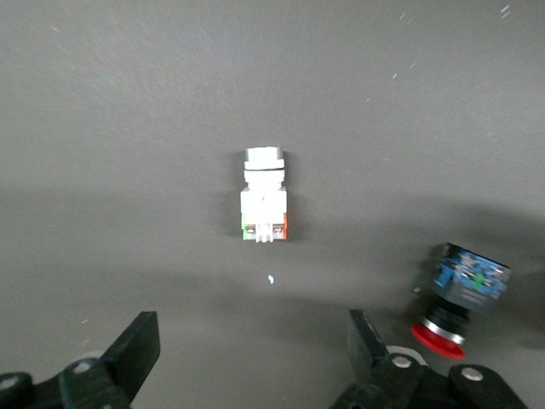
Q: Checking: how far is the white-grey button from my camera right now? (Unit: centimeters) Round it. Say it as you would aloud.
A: twenty-two centimetres
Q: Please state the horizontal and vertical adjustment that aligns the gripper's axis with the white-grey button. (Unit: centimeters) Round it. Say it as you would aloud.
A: right by zero centimetres, up by seven centimetres
